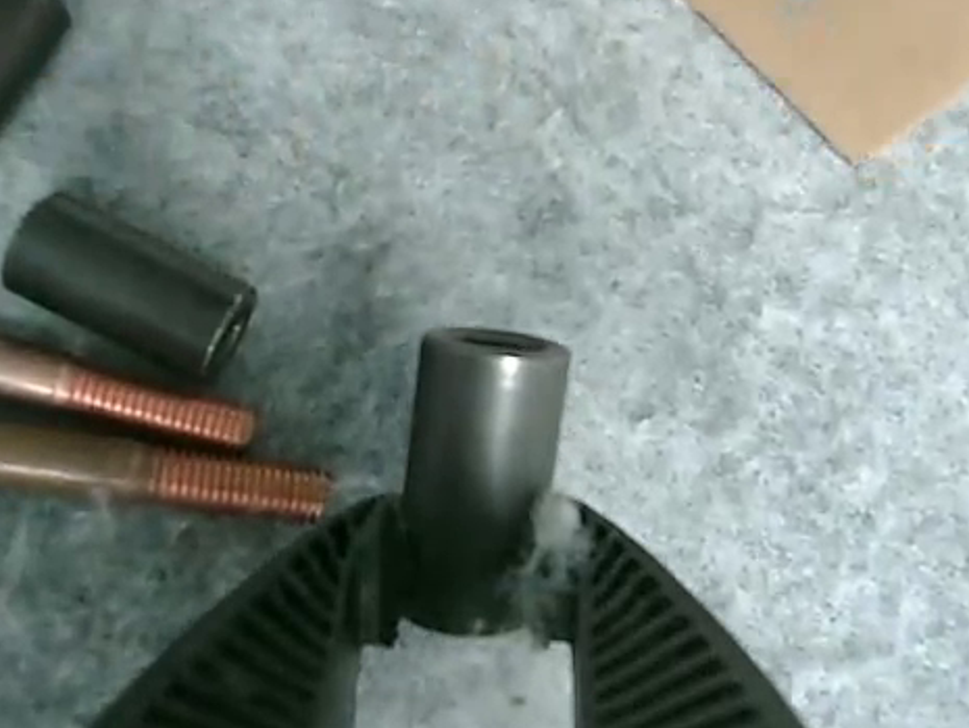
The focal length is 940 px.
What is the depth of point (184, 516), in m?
0.14
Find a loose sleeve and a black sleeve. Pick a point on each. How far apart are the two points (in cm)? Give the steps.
Loose sleeve: at (132, 282), depth ≈ 14.0 cm
Black sleeve: at (486, 447), depth ≈ 11.2 cm
Offset in the image plane ≈ 5.8 cm
Depth offset = 14.0 - 11.2 = 2.8 cm
Distance = sqrt(offset in the image plane^2 + depth offset^2) = sqrt(5.8^2 + 2.8^2) = 6.4 cm
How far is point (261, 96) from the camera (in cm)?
17.3
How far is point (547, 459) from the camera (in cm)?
11.7
